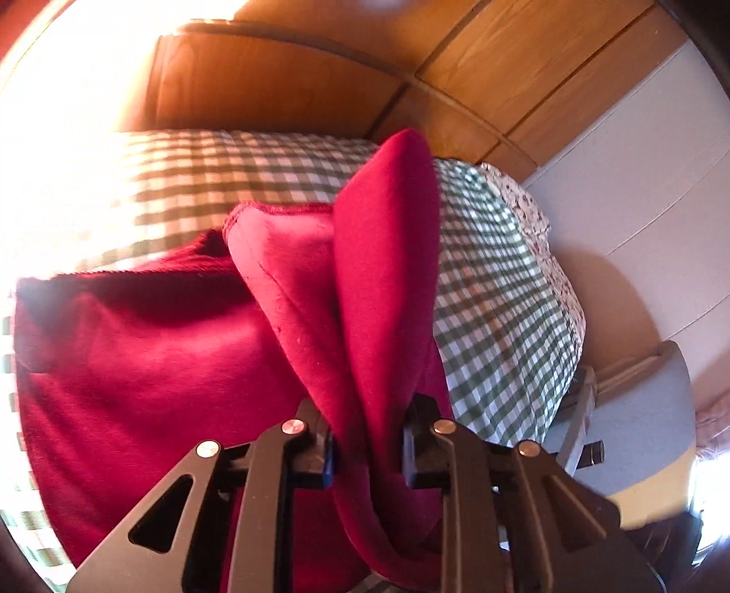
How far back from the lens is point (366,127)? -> around 422 mm
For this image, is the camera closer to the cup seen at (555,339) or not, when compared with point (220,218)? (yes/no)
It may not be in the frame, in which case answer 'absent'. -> absent
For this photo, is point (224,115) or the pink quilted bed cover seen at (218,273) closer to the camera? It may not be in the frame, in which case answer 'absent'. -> absent
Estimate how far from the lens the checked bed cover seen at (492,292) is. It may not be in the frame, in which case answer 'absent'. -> around 399 mm
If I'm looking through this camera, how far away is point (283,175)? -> around 270 mm
